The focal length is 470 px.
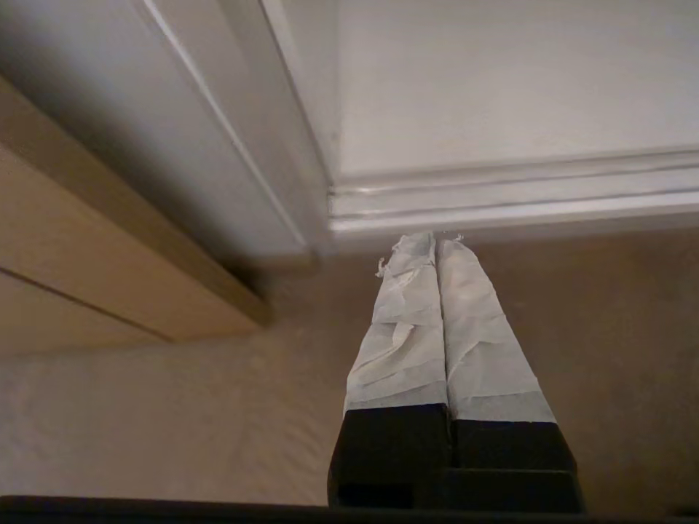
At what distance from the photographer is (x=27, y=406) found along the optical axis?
2.696ft

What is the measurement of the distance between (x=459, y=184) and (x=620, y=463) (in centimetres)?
48.8

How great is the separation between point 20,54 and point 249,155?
21.4 cm

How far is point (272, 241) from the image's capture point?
2.440 feet

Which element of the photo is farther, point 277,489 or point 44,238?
point 277,489

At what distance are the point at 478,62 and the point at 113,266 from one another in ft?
2.30

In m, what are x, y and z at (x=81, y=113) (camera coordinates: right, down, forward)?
(-0.245, -0.136, 0.452)

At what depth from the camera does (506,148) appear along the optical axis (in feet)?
2.56

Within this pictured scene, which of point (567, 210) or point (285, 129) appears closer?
point (285, 129)

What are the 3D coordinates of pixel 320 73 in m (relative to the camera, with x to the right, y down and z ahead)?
(-0.041, -0.274, 0.694)

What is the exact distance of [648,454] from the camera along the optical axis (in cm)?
64.3

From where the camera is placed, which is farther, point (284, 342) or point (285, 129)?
point (284, 342)

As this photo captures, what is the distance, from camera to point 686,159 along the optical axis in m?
0.73

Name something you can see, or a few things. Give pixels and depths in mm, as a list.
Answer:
- track (575, 192): 737 mm

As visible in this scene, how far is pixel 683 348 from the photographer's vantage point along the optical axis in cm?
68.8

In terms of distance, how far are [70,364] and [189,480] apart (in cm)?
29.5

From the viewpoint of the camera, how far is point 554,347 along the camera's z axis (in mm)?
720

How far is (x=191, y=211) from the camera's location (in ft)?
2.07
